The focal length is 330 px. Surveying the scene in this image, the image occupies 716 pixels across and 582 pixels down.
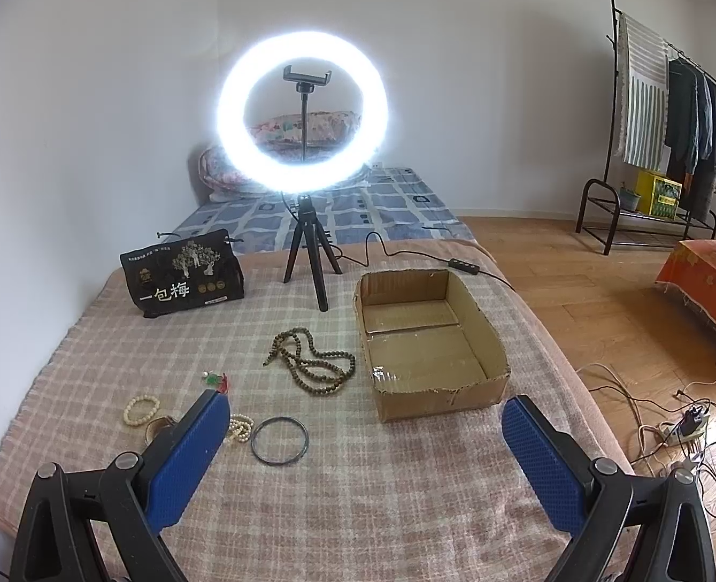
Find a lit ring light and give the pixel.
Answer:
[303,110]

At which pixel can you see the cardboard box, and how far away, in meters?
[491,331], 0.421 meters

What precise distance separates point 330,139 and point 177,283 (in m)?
0.874

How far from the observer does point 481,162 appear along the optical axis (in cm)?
175.7

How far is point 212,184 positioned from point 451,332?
1175 mm

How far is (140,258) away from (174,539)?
49.3 cm

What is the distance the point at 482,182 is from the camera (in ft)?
5.972

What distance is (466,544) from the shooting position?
239 mm

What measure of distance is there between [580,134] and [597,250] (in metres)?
0.783

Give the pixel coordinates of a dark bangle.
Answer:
[279,439]

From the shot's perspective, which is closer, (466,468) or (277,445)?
(466,468)

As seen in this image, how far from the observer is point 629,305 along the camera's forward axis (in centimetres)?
107.6

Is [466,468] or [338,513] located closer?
[338,513]

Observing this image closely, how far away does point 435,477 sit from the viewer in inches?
12.17

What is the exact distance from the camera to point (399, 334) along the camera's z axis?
0.512 metres

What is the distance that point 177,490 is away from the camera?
6.5 cm

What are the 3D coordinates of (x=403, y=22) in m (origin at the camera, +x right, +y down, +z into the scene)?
(0.232, -1.417, 1.296)

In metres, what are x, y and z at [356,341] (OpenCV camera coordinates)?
(-0.003, 0.079, 0.512)

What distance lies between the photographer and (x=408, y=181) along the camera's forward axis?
4.782 feet

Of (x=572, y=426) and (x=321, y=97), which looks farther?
(x=321, y=97)
